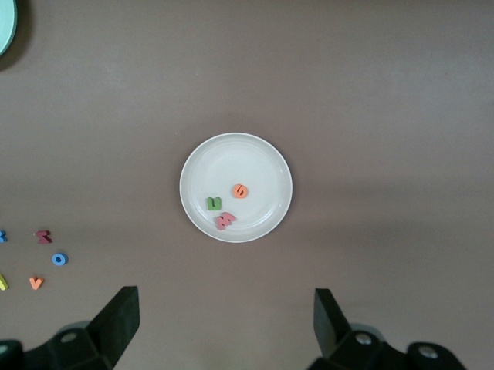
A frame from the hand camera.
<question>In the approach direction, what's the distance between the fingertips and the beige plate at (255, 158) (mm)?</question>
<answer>377</answer>
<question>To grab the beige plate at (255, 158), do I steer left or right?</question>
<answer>right</answer>
